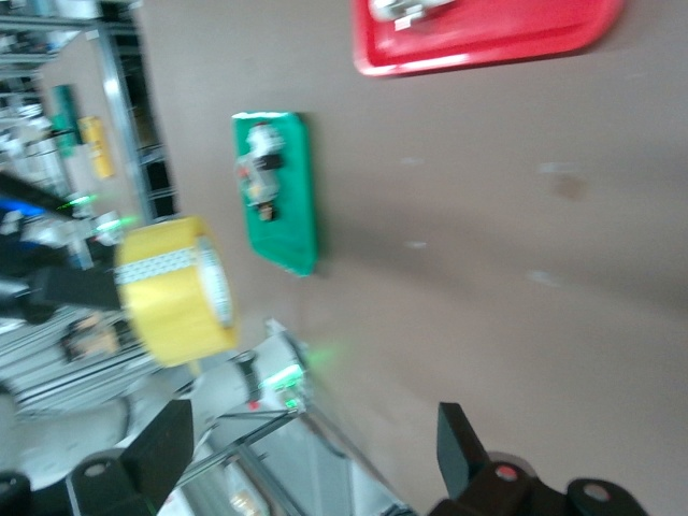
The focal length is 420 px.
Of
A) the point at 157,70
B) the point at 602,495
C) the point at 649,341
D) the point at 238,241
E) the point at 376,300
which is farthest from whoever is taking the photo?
the point at 157,70

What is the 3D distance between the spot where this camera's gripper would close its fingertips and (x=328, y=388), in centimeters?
89.5

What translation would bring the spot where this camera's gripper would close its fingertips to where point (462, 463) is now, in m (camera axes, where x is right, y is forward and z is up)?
(0.043, -0.049, 0.003)

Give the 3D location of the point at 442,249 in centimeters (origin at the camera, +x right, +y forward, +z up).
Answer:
(14.0, 61.1, 1.4)

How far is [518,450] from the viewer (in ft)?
1.985

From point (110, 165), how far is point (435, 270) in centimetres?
229.4

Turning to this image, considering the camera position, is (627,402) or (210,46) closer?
(627,402)

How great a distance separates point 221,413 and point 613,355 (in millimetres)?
842

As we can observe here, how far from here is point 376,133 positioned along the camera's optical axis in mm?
647

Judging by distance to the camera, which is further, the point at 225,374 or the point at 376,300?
the point at 225,374

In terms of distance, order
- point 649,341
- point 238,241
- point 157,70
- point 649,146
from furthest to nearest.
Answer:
1. point 157,70
2. point 238,241
3. point 649,341
4. point 649,146

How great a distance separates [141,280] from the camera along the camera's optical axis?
0.916ft

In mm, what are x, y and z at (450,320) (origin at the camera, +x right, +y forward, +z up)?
(160, 638, -94)

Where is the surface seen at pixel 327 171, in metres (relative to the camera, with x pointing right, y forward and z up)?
(-0.036, 0.774, 0.164)

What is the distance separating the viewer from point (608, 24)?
379 mm

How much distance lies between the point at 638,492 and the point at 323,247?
0.617 m

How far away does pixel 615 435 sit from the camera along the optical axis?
1.586 ft

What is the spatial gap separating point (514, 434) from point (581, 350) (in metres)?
0.190

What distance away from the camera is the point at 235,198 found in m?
1.126

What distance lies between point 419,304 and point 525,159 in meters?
0.292

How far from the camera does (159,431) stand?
0.410 feet

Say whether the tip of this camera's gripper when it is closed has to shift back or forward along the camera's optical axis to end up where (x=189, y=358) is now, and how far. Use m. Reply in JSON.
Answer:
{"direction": "forward", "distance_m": 0.148}

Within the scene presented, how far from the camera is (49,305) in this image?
1.109 feet

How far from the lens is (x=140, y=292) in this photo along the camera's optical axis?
27.8 centimetres

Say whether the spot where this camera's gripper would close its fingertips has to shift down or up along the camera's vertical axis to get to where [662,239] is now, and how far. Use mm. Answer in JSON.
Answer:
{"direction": "up", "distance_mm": 79}

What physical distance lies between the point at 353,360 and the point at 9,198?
67.3cm

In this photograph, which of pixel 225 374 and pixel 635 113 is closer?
pixel 635 113
